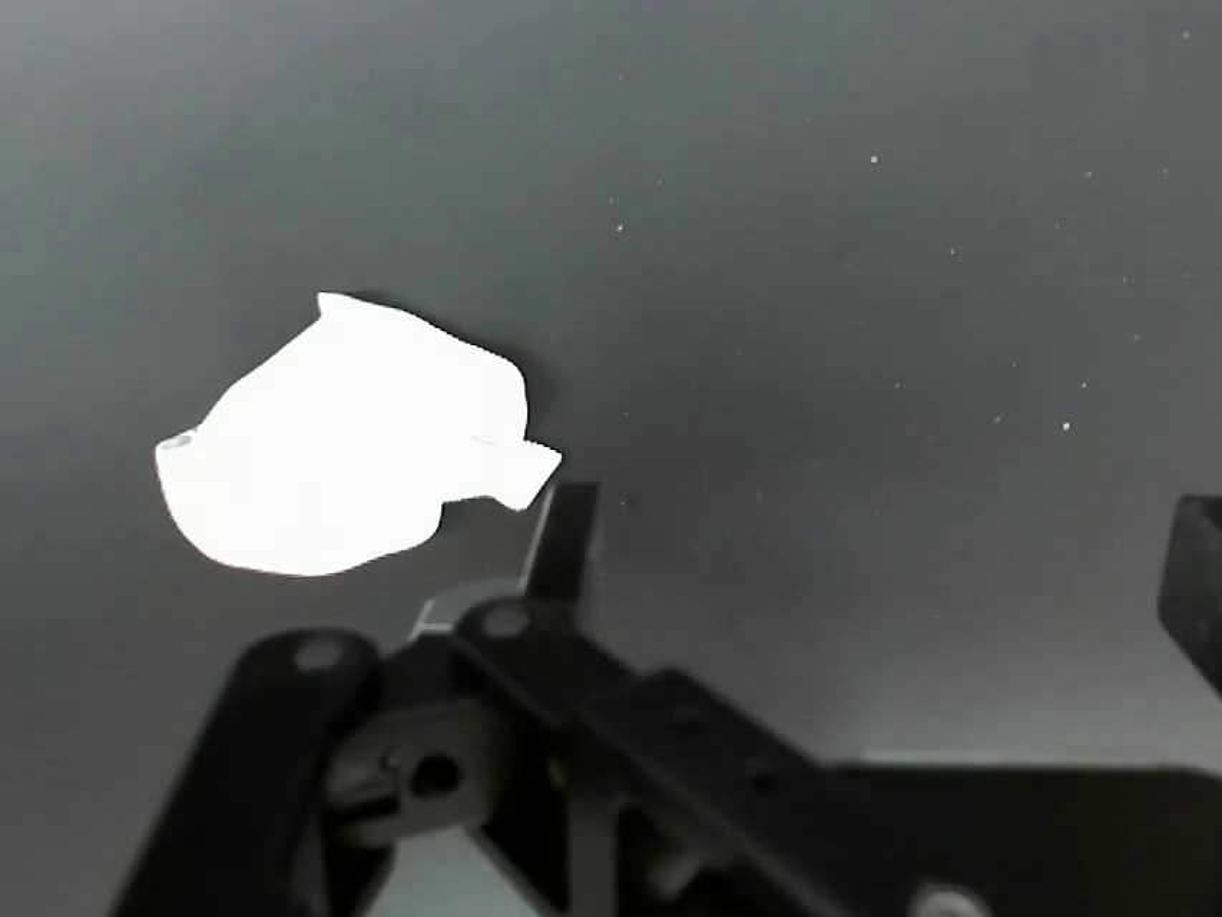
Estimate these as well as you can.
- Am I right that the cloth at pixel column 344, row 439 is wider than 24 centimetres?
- nope
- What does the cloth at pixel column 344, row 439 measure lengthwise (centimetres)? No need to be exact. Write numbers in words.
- seventeen centimetres
